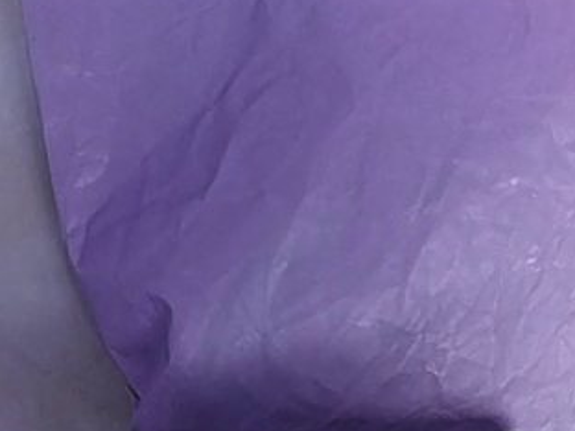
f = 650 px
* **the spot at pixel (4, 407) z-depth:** 10.0 cm
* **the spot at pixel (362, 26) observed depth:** 10.1 cm
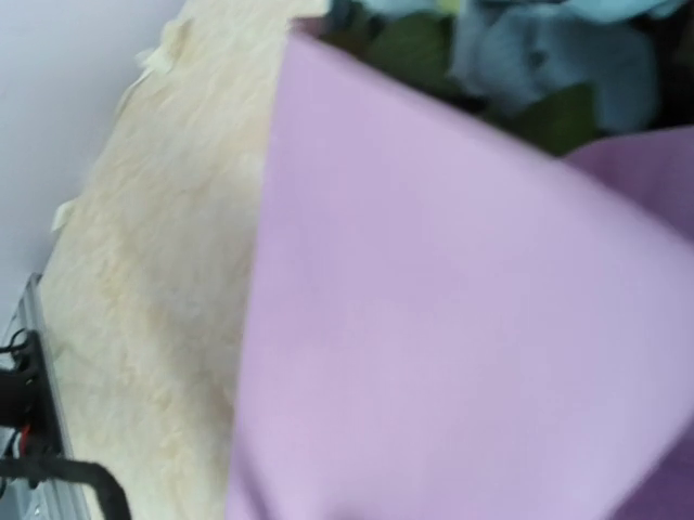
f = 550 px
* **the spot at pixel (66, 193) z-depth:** 67.6 cm
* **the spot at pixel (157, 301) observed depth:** 41.7 cm
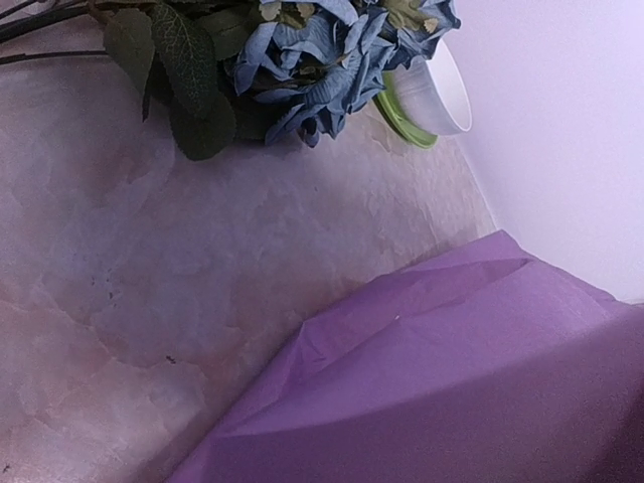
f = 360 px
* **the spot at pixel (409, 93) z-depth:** 28.8 cm
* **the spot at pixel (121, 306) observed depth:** 13.2 cm
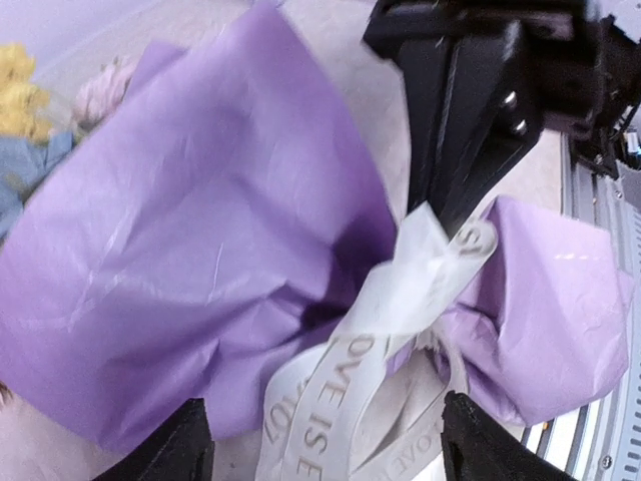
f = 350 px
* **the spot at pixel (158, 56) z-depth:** 21.7 cm
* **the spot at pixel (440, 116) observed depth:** 11.3 cm
